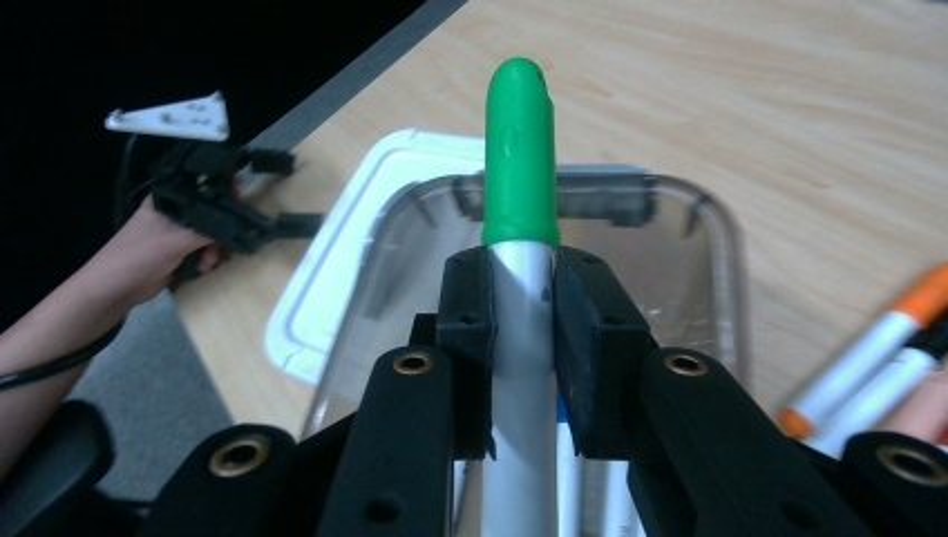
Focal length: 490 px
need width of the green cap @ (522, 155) 0.7 inches
